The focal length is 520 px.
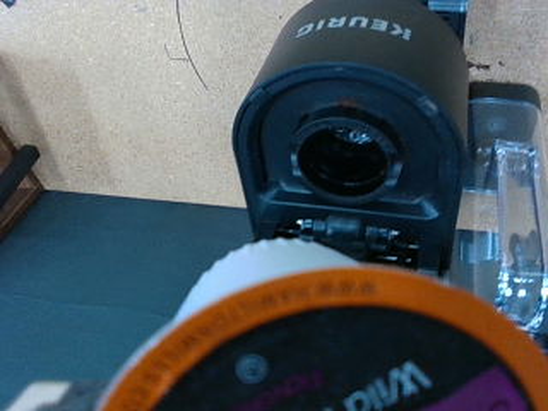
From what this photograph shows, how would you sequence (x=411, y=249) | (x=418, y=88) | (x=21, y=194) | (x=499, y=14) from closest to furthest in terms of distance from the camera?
(x=418, y=88)
(x=411, y=249)
(x=499, y=14)
(x=21, y=194)

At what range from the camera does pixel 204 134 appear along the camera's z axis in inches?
25.89

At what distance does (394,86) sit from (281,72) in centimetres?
5.2

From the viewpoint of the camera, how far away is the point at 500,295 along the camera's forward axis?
0.310 metres

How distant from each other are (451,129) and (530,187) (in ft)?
0.464

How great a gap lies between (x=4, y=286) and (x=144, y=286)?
0.632 feet

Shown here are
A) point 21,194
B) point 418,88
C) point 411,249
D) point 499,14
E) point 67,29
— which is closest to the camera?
point 418,88

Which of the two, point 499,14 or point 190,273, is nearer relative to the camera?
point 499,14

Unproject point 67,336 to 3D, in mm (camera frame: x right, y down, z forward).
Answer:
(-250, 154, 614)

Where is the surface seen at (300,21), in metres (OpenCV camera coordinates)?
(0.009, -0.097, 0.278)

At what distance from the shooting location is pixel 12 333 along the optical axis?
24.73 inches

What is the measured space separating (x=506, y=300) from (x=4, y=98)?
67.3cm

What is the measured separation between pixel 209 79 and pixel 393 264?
370mm

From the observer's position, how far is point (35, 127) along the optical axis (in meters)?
0.733

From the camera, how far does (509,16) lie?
1.513 feet

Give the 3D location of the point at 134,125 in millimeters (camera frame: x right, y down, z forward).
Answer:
(-192, -102, 680)

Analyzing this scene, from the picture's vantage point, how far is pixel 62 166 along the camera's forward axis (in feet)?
2.558

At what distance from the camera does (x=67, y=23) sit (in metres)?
0.593

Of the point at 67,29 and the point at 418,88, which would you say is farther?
the point at 67,29

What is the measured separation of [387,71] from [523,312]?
0.176 m

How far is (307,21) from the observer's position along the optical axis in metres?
0.271

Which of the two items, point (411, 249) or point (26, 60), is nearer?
point (411, 249)

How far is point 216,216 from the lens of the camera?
732mm
